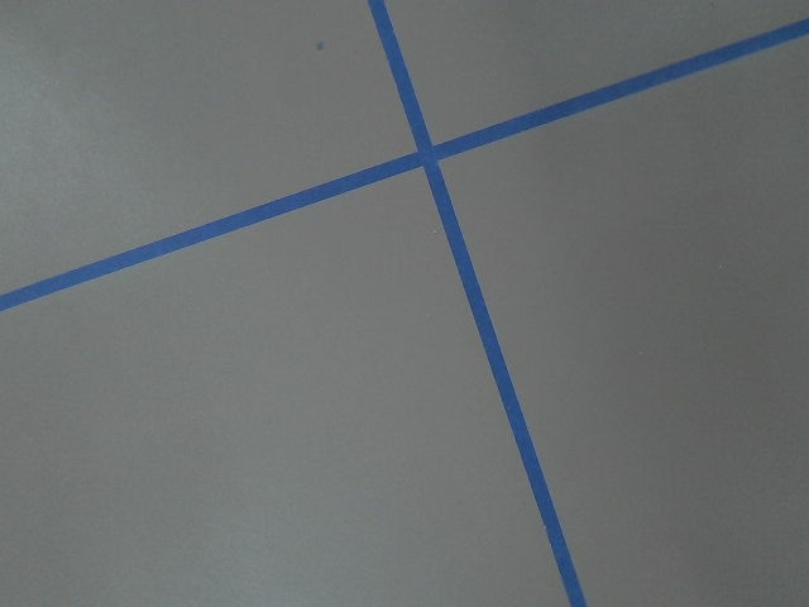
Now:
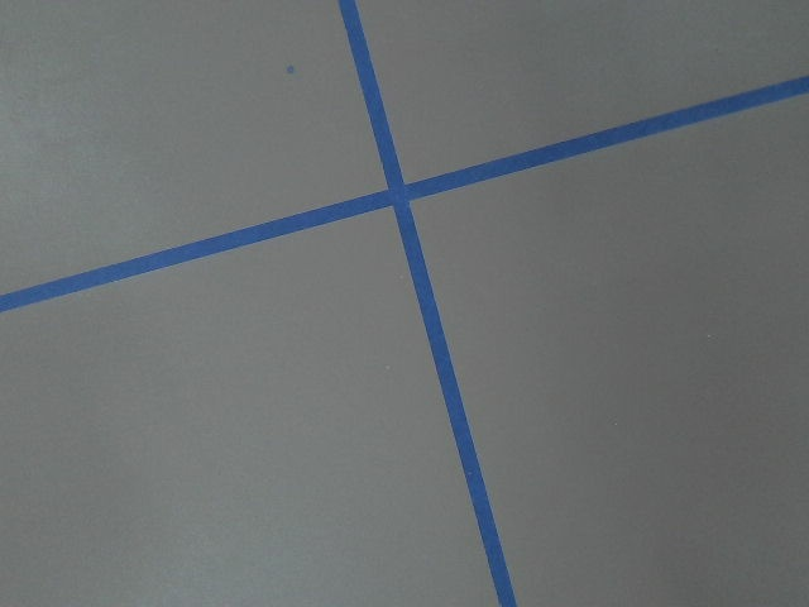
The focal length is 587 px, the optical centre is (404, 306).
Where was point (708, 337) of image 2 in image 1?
[721, 268]
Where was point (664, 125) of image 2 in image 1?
[668, 76]
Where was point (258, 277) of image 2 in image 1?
[302, 241]
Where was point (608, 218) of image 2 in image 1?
[622, 164]
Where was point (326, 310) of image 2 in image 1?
[367, 267]
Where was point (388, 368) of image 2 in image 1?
[428, 317]
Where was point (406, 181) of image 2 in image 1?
[434, 142]
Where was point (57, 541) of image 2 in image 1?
[130, 499]
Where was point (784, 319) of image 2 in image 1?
[790, 247]
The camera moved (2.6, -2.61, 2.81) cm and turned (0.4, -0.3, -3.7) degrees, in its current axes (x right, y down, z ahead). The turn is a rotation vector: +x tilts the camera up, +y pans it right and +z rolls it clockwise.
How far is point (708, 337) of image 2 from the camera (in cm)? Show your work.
In image 1: (721, 268)
Lens distortion: small
Corrected for the turn = (721, 268) rotated by (-0.4, 0.3, 3.7) degrees = (727, 293)
Shift in y = 293 − 337 = -44 px
Pixels from centre = 293 − 306 = -13 px
Depth = (focal length × move down − pixels from centre × move ahead) / shift = (587 × (-2.61) − (-13) × 2.81) / (-44) = (-1532.07 − (-36.53)) / (-44) = -1495.54 / (-44) = 34.0 cm
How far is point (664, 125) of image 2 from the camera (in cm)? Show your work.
In image 1: (668, 76)
Lens distortion: small
Corrected for the turn = (668, 76) rotated by (-0.4, 0.3, 3.7) degrees = (685, 98)
Shift in y = 98 − 125 = -27 px
Pixels from centre = 98 − 306 = -208 px
Depth = (focal length × move down − pixels from centre × move ahead) / shift = (587 × (-2.61) − (-208) × 2.81) / (-27) = (-1532.07 − (-584.48)) / (-27) = -947.59 / (-27) = 35.1 cm
